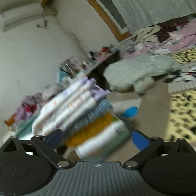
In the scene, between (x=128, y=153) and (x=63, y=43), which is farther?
(x=63, y=43)

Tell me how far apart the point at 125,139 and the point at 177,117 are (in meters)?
0.217

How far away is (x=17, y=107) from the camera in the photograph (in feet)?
4.025

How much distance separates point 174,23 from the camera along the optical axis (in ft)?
3.279

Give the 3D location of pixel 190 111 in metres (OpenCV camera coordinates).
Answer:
(0.341, 0.047, 0.327)

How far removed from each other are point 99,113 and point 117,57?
1674 millimetres

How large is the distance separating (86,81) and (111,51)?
1547 mm

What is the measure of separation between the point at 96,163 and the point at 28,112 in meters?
1.260

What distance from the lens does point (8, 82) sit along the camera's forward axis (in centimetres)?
118.6

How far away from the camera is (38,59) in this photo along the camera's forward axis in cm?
151.4

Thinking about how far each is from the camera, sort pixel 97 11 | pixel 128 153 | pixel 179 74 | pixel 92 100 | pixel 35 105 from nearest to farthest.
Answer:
pixel 92 100
pixel 128 153
pixel 179 74
pixel 35 105
pixel 97 11

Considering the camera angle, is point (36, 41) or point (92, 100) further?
point (36, 41)

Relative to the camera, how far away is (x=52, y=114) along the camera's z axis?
0.309 m

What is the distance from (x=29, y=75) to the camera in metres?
1.400

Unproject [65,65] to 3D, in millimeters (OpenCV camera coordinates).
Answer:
(-469, -472, 1578)

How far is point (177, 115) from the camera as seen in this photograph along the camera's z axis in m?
0.362

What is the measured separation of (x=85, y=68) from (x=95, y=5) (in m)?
1.067

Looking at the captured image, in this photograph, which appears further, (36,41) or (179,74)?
(36,41)

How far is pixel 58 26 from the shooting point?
183.6 cm

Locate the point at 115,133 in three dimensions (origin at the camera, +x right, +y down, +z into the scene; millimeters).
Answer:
(56, 115, 362)

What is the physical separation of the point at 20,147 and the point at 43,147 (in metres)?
0.017

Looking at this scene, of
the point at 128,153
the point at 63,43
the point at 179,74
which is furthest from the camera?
the point at 63,43

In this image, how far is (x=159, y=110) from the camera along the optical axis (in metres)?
0.451
